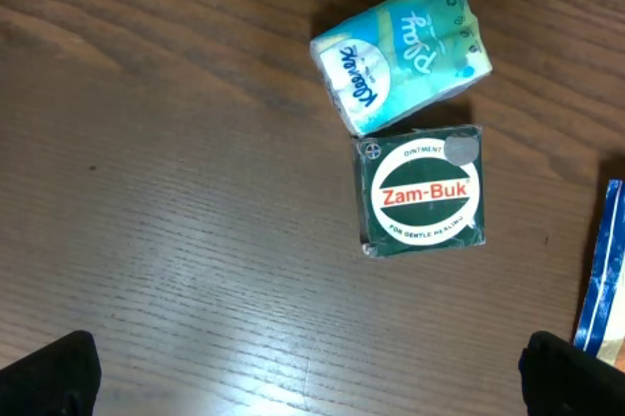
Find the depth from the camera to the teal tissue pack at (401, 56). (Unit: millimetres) 202 mm.
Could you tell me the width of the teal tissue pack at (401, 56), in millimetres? 50 mm.
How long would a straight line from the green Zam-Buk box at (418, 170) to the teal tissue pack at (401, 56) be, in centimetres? 5.7 cm.
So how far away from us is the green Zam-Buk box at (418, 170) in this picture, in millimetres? 222 mm.
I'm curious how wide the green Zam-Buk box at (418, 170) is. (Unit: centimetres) 6.3 cm.
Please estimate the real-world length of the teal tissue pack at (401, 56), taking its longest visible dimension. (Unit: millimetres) 76 mm.
